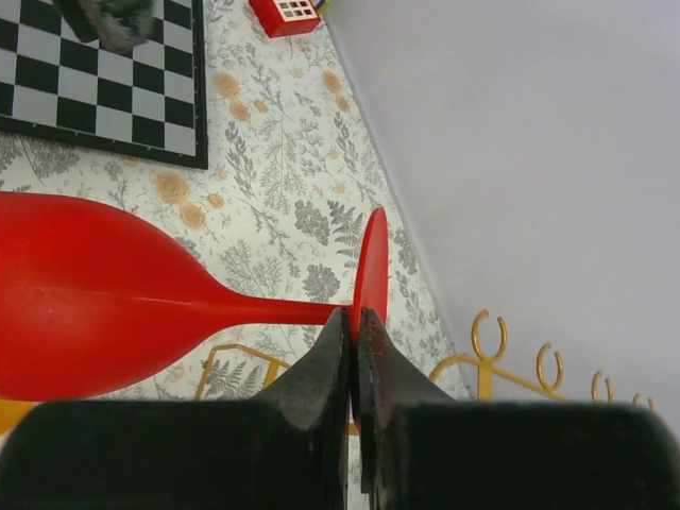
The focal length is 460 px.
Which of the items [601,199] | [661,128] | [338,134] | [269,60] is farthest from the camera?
[338,134]

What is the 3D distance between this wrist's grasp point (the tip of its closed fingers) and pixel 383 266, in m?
0.029

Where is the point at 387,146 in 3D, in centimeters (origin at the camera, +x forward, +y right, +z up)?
(79.3, 8.2, 18.8)

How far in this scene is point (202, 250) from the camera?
552 millimetres

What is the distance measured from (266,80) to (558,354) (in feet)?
1.904

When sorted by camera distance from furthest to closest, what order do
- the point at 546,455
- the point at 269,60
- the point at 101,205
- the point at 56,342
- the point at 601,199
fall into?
the point at 269,60 > the point at 601,199 > the point at 101,205 > the point at 56,342 > the point at 546,455

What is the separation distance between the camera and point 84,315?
0.144 m

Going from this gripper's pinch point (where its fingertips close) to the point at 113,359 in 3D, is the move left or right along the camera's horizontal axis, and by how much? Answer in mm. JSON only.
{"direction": "left", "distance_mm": 78}

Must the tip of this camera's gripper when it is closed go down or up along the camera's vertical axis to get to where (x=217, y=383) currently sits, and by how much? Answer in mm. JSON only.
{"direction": "down", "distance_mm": 124}

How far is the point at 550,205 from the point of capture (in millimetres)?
614

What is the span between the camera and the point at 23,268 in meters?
0.143

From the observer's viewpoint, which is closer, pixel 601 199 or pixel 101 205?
pixel 101 205

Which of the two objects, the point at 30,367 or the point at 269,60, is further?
the point at 269,60

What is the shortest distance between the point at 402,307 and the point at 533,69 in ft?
1.267

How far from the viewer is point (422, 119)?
0.731 meters

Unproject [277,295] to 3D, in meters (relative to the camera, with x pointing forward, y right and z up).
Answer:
(0.598, -0.080, -0.053)

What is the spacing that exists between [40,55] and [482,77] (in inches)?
21.04

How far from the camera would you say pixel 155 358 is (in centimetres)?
15.6

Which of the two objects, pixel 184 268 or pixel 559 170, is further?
pixel 559 170

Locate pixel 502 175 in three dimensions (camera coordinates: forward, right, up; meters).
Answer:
(0.655, 0.234, 0.114)

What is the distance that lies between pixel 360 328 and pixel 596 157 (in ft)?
1.831

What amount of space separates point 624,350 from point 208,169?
58.9 cm

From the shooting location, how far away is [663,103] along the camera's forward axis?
0.498 metres

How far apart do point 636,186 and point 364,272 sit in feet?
1.747

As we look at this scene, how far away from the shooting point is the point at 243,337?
553mm

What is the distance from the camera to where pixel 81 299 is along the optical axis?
0.144m

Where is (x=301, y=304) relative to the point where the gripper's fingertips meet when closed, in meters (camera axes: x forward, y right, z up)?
(0.011, -0.018, 0.003)
